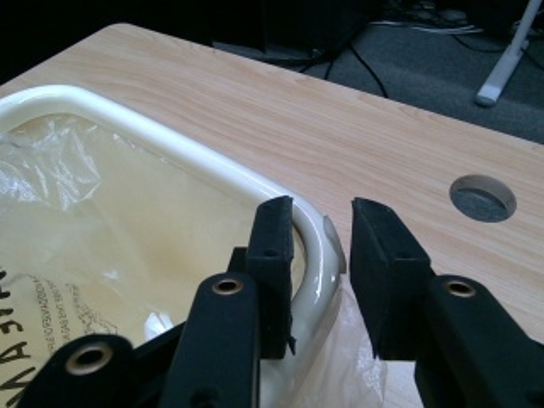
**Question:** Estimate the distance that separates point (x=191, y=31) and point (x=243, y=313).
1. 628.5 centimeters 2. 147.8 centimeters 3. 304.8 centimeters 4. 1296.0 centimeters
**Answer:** 2

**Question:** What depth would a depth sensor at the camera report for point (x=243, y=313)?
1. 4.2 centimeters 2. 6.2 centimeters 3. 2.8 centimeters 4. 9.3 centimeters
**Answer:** 2

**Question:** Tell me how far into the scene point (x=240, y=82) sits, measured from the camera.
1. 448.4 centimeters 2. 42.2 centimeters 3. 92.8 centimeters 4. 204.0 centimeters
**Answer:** 2

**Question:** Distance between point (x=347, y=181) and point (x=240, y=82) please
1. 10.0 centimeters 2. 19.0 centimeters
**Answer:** 2

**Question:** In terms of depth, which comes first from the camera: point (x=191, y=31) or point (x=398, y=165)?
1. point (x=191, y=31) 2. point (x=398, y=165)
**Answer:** 2

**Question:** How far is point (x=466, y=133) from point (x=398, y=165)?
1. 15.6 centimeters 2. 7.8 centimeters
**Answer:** 2

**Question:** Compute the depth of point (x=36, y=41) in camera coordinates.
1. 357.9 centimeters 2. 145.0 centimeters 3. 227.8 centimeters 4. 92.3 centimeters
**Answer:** 4

